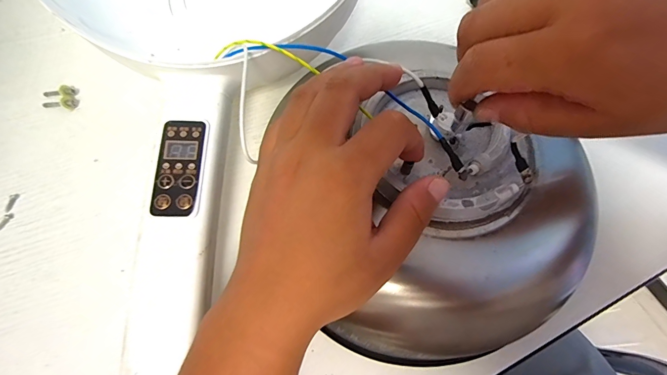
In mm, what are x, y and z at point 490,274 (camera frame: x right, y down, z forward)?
(97, 54, 219)

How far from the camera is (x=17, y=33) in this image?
331 mm

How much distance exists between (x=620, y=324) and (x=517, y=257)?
1.156 meters

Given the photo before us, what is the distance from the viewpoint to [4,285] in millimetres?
237

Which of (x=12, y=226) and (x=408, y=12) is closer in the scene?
(x=12, y=226)

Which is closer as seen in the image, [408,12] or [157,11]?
[157,11]

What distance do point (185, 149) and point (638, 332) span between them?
133.6cm

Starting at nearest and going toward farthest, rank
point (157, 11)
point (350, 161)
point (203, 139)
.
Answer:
point (350, 161) < point (203, 139) < point (157, 11)

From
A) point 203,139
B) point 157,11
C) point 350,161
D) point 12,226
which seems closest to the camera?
point 350,161

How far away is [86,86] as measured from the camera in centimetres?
31.6

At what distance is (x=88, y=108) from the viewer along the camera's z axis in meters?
0.305

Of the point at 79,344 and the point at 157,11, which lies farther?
the point at 157,11

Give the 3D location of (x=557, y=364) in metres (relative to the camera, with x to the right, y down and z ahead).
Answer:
(0.248, 0.197, 0.392)

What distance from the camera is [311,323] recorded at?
155mm

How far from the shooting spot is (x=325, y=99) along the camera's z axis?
0.163 metres

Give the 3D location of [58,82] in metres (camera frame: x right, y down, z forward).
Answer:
(-0.245, -0.093, 0.316)

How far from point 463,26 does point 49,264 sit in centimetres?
29.6

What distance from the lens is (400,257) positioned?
0.160 meters

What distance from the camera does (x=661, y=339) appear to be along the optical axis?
3.275 ft

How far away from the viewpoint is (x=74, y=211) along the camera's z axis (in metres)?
0.263

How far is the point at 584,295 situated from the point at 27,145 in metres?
0.446

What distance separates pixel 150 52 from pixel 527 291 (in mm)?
347

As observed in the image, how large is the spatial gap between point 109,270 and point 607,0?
0.300 metres
